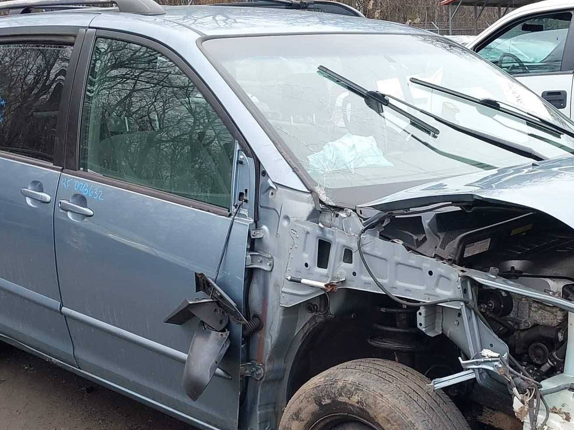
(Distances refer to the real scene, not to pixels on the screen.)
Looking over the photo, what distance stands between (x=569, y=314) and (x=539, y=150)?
1221 millimetres

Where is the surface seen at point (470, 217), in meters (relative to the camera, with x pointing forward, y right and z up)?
(2.91, 0.62, -0.01)

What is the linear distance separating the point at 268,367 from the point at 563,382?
1059 mm

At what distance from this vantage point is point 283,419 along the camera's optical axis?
3026 mm

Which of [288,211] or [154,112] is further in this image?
[154,112]

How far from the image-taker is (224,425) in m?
3.31

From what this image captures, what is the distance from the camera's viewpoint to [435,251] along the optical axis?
2.74 metres

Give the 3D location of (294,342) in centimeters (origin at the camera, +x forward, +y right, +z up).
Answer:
(309, 3, -45)

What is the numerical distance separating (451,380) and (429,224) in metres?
0.51

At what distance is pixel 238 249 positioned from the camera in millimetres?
3098

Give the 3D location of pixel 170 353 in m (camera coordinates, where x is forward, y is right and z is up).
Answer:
(3.39, -0.45, -0.54)

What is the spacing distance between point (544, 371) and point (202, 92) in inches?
63.7

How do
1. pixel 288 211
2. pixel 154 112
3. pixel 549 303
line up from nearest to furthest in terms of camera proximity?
pixel 549 303, pixel 288 211, pixel 154 112

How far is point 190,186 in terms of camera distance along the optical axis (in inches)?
133

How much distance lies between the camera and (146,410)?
178 inches

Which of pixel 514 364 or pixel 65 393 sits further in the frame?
pixel 65 393

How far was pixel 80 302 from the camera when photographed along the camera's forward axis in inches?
150

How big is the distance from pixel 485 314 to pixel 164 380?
1362mm

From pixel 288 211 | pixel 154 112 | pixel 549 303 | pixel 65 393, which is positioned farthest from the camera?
pixel 65 393

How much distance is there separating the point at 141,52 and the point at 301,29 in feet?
2.23

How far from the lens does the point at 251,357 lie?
3.15 meters

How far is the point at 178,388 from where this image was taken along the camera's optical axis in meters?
3.43

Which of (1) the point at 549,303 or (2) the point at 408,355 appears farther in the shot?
(2) the point at 408,355
